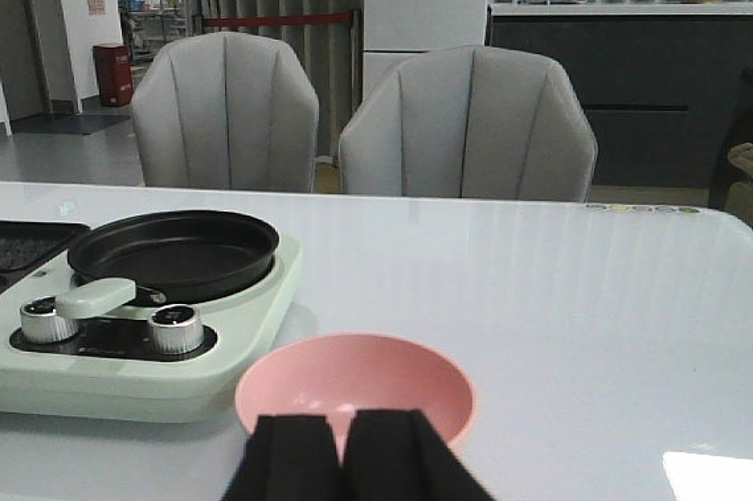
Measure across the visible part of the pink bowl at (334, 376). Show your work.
Real size ≈ 13.1 cm
Edges: (236, 393), (474, 393)
Apparent size = 474 - 236 = 238 px
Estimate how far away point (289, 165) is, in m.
1.763
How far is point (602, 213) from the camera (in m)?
0.828
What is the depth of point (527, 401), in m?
0.452
